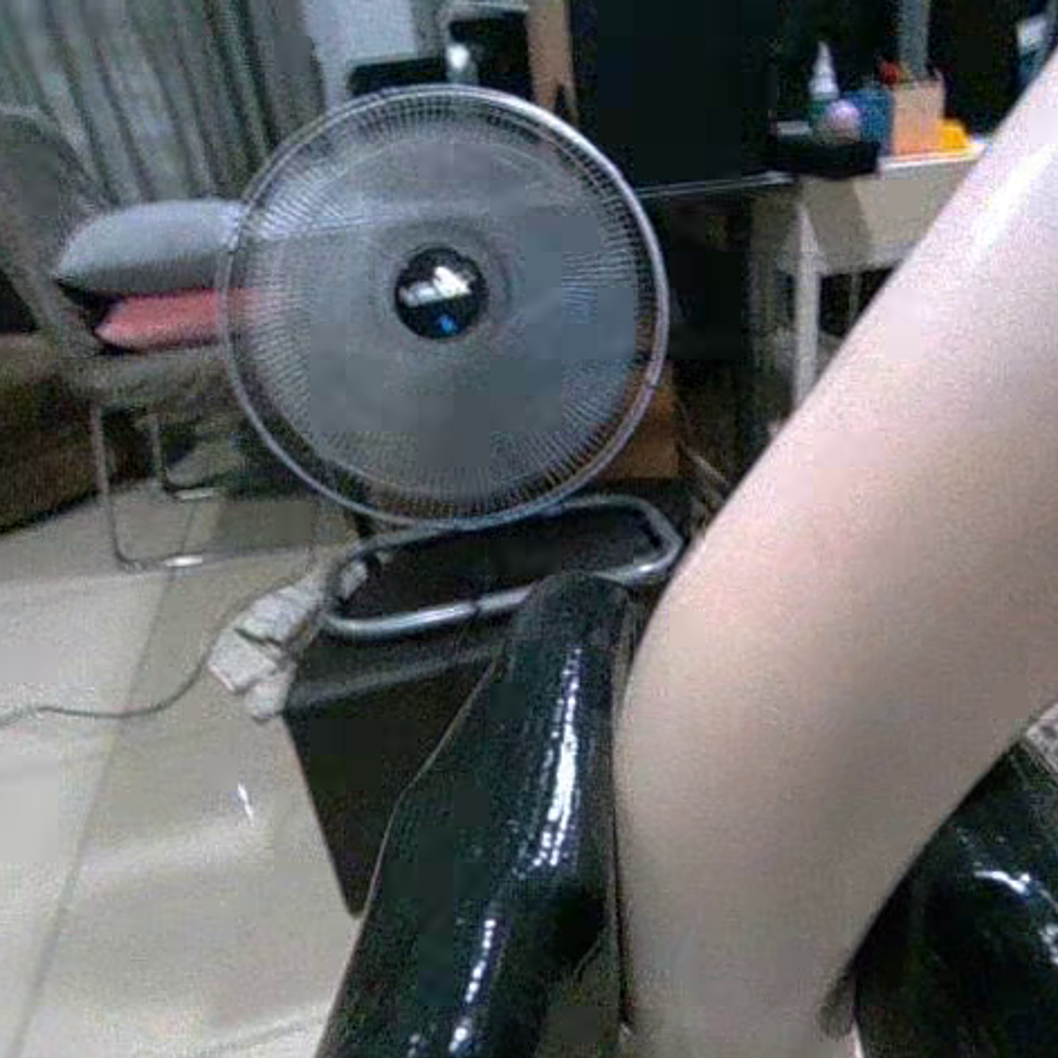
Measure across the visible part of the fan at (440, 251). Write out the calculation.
Real span ≈ 43.0 cm
Edge pixels: (432, 86), (455, 528)
Span in pixels = √((455 - 432)² + (528 - 86)²) = 443 px
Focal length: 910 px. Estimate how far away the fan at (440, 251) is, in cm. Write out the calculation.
Distance from the camera = focal length · real span / span in pixels = 910 · 43.0 / 443 = 88.3 cm
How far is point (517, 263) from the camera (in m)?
0.885
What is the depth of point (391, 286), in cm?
87.3
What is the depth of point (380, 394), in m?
0.888
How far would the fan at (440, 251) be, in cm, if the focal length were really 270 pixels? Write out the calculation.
Distance from the camera = focal length · real span / span in pixels = 270 · 43.0 / 443 = 26.2 cm
